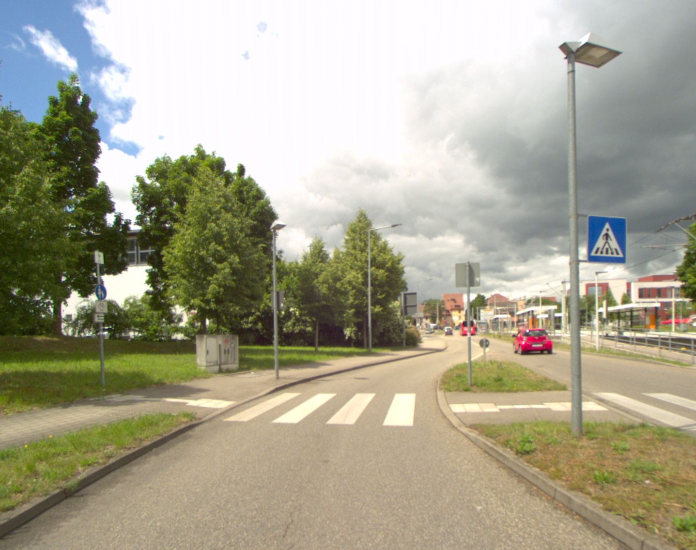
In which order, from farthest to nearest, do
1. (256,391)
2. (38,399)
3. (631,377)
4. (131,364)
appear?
(131,364) → (631,377) → (256,391) → (38,399)

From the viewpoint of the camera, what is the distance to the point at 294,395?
1186 centimetres

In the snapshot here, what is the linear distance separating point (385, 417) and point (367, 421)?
615 millimetres

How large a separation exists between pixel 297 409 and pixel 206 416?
196 centimetres

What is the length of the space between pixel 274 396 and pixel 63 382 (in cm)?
540

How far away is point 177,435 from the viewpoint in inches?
275

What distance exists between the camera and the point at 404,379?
15408 millimetres

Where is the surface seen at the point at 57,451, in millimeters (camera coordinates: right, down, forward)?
(-4010, 2431, 5751)

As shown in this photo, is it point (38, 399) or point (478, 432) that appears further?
point (38, 399)

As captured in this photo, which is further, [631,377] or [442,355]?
[442,355]

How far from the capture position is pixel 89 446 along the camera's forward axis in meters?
5.92

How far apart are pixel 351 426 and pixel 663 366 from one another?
1364 cm

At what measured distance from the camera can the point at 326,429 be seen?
7.43m

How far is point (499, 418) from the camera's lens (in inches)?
314

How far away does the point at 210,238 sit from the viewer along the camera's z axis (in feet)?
58.8

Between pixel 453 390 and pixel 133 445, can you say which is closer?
pixel 133 445

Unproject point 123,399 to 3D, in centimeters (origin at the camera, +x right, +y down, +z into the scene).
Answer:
(-554, 306, 1050)

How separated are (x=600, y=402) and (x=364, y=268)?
2288 cm

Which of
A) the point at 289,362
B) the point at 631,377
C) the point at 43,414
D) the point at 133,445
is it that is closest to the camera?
the point at 133,445

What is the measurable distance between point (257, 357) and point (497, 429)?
16328 millimetres

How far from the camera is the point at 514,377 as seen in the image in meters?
12.9

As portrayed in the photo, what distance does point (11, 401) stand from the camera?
885cm

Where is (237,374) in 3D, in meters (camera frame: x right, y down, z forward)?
(-4.11, 3.70, 15.98)
